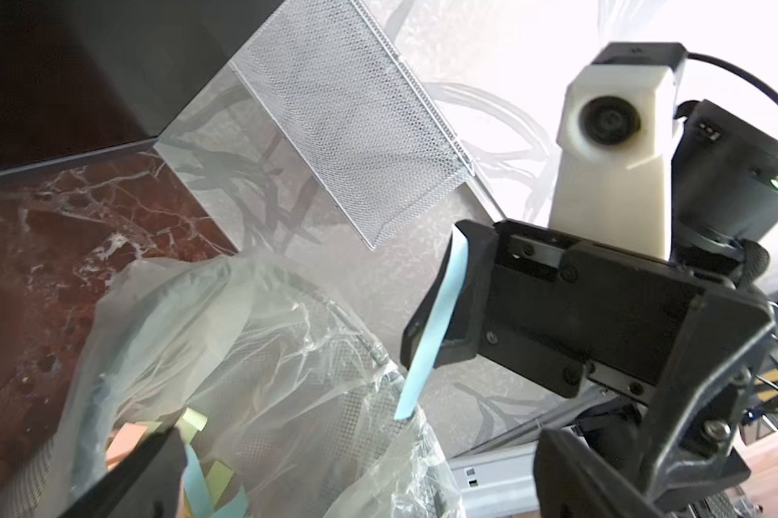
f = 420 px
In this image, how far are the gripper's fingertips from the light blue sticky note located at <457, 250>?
0.108 m
